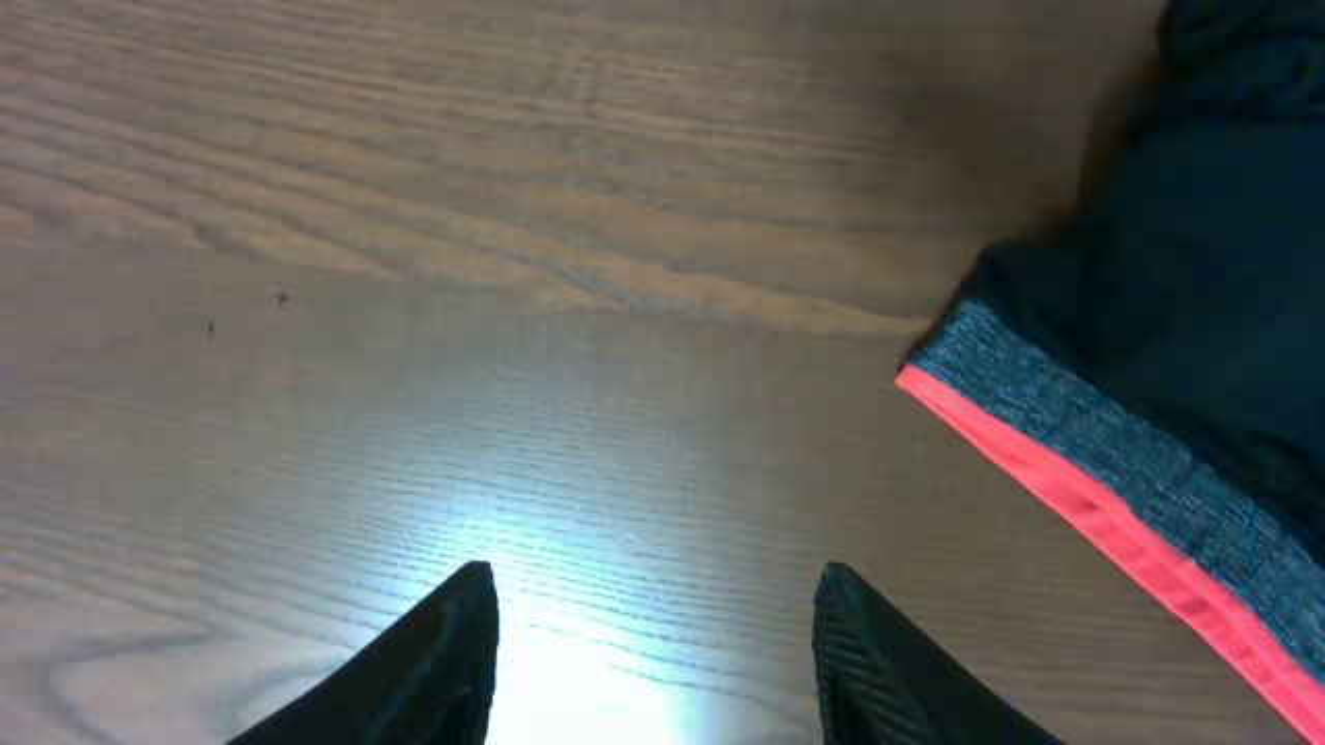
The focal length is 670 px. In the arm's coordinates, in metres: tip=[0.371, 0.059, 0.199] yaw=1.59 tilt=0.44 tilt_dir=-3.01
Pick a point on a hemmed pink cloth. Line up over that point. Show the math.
Hemmed pink cloth: pixel (1079, 497)
Spot straight below the gripper: (683, 448)
Gap right in the picture ≈ 0.169 m
Gap up in the picture ≈ -0.018 m
Picture right, in the arm's axes = (cos(yaw), sin(yaw)) = (cos(1.59), sin(1.59)) = (-0.019, 1.000)
Picture up, in the arm's axes = (-sin(yaw), cos(yaw)) = (-1.000, -0.019)
Move = gap right × picture right + gap up × picture up = 0.169 × (-0.019, 1.000) + (-0.018) × (-1.000, -0.019) = (0.015, 0.169) m
Goal = tip + move = (0.371, 0.059) + (0.015, 0.169) = (0.386, 0.228) m
Distance to move = √(0.015² + 0.169²) = 0.170 m
Lined up already (within 0.02 m)? 0.170 ≥ 0.02, so no
